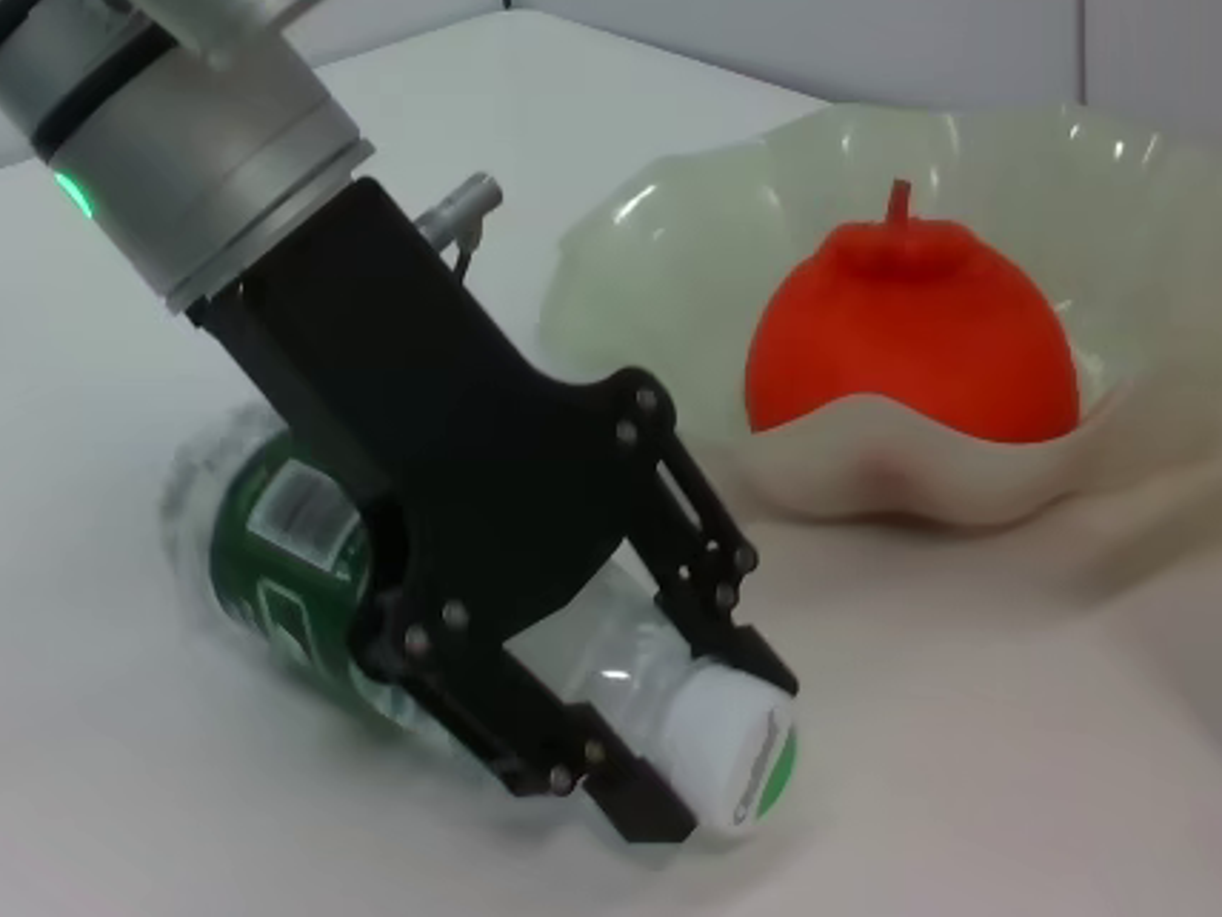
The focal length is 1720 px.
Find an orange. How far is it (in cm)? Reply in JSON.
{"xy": [912, 344], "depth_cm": 46.4}
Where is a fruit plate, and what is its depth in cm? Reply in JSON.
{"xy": [686, 258], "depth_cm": 58.6}
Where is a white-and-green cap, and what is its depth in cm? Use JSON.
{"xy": [735, 755], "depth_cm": 34.9}
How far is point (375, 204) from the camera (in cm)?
34.2
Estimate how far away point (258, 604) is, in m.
0.427
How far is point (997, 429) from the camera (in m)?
0.454
